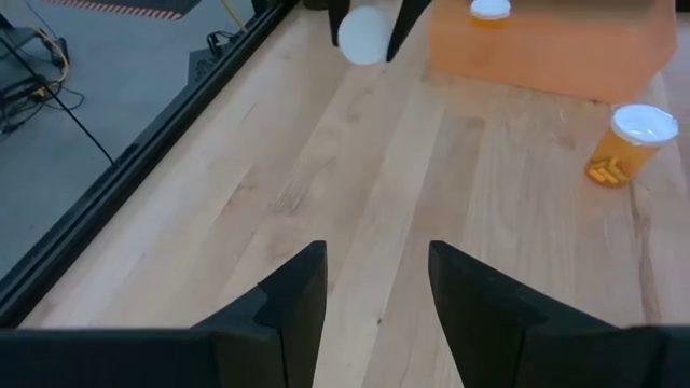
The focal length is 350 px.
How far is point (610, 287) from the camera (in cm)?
27.6
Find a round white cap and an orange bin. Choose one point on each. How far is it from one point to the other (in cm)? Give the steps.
Round white cap: pixel (364, 27), depth ≈ 28.4 cm
Orange bin: pixel (588, 57), depth ≈ 36.2 cm
Difference across the image ≈ 23.8 cm
Depth difference = 36.2 - 28.4 = 7.8 cm
Total distance = √(difference across the image² + depth difference²) = √(23.8² + 7.8²) = 25.0 cm
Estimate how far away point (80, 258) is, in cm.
34.0
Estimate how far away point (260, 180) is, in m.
0.377
